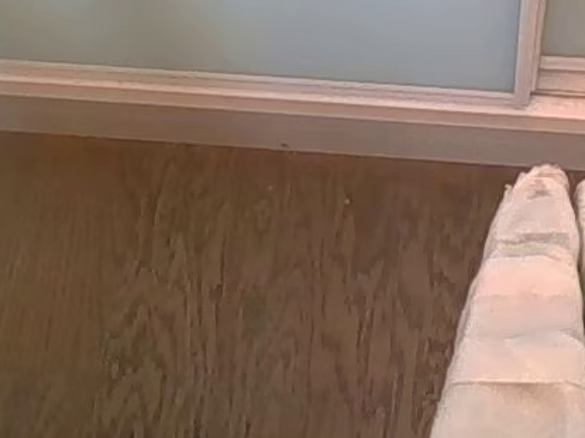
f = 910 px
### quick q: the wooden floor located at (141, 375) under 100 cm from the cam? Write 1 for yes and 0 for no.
1

